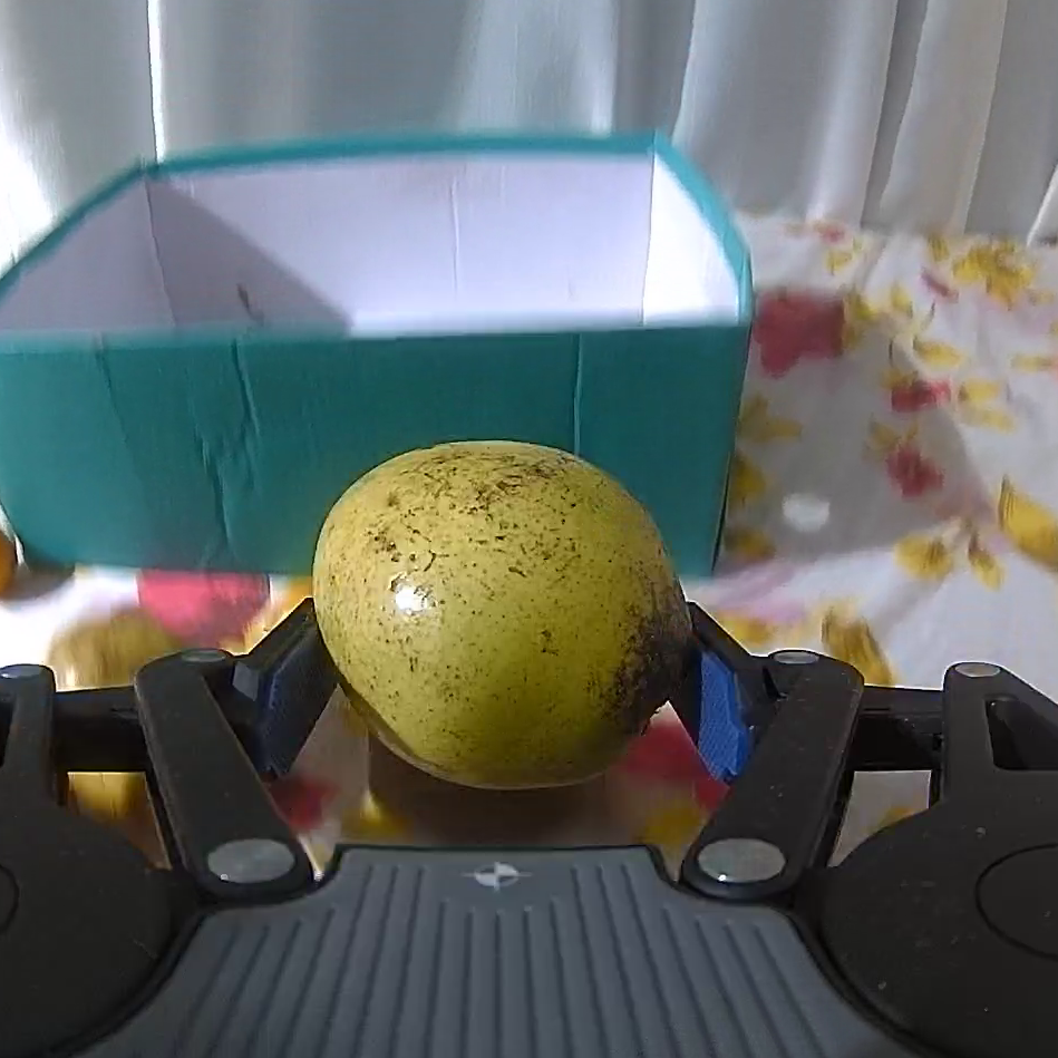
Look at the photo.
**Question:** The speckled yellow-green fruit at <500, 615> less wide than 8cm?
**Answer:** yes

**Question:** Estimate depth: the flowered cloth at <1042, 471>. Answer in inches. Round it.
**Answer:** 13in

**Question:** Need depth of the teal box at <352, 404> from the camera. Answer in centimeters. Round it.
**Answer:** 25cm

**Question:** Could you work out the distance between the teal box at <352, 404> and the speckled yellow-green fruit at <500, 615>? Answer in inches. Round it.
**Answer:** 6in

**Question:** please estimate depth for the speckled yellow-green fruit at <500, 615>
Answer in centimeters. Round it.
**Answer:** 11cm

